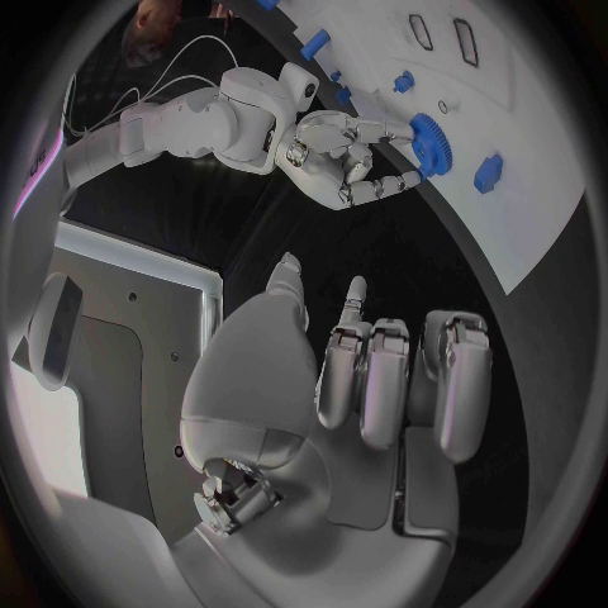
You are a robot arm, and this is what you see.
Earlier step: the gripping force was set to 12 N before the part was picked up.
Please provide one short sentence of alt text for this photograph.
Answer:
A wrist-camera view shows two robotic hands near a white surface with blue plastic parts.
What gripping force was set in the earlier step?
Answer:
12 N
How far away does the surface at (x=241, y=293) sit from the point where this was shot? Give it in metres. Just the number.
Answer:
1.295
The surface at (x=180, y=200) or the gear at (x=427, y=142), farther from camera?
Answer:
surface at (x=180, y=200)
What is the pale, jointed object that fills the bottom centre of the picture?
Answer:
A robotic hand
Which has the larger distance to the camera, the surface at (x=217, y=202) or the surface at (x=299, y=221)?
Answer:
surface at (x=217, y=202)
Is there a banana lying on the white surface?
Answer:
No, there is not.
